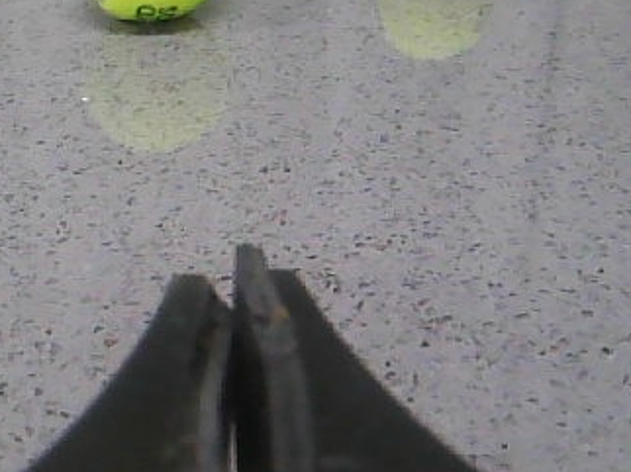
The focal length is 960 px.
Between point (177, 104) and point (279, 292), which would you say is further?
point (177, 104)

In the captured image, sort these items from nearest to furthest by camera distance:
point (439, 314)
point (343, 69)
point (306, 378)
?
point (306, 378) < point (439, 314) < point (343, 69)

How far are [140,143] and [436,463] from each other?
25.7 cm

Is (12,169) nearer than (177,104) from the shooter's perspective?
Yes

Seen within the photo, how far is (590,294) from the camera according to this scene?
253 mm

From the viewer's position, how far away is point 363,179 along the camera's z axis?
0.30 metres

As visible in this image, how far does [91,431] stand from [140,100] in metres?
0.28

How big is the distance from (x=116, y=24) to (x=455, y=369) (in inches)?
10.06

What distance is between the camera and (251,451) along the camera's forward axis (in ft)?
0.33

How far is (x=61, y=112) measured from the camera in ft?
1.13

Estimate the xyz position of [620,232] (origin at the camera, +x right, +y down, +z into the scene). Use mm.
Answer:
(83, -2, 275)

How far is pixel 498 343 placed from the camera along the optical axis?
9.37 inches

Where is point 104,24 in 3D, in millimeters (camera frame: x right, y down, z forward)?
(-94, -94, 418)

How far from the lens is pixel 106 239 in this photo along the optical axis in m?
0.27

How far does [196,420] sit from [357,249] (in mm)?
186

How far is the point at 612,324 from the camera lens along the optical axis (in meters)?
0.24

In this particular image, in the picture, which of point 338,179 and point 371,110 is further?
point 371,110

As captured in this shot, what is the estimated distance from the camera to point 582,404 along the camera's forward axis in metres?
0.22

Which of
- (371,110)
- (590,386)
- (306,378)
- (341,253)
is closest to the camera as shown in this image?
(306,378)

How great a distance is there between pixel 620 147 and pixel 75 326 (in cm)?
18.0

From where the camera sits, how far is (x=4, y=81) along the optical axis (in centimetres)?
37.0

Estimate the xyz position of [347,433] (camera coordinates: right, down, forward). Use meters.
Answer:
(0.002, 0.016, 0.082)

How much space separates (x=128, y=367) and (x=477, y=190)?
21.0 cm
